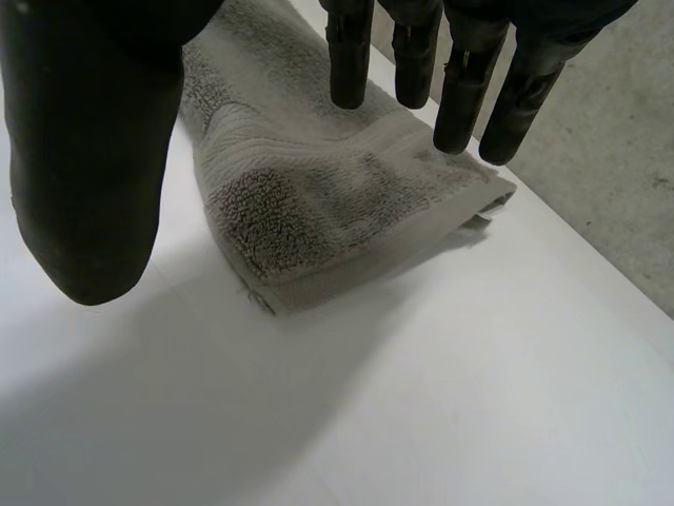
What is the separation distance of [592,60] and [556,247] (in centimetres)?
24.3

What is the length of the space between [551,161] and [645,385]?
321mm

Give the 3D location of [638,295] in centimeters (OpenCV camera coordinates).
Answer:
(37.0, 5.6, 49.7)

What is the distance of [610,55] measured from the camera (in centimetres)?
48.8

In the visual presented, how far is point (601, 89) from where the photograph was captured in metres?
0.501

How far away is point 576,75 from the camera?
512mm

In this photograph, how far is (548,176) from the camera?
560 mm

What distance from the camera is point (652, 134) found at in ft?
1.596

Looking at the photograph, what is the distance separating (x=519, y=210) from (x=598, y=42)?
22.7 centimetres

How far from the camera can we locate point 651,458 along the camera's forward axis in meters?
0.273

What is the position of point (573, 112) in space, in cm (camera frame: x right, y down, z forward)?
(30.6, -17.5, 52.4)

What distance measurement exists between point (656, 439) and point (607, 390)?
0.044 metres

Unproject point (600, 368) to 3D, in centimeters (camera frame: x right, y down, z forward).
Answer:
(20.2, 9.0, 31.1)

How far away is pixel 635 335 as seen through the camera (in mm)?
393

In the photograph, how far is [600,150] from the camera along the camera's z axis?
518 millimetres

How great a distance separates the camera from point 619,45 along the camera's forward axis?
482 mm

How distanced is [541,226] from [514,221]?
0.229 ft

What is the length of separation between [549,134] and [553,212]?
103 mm
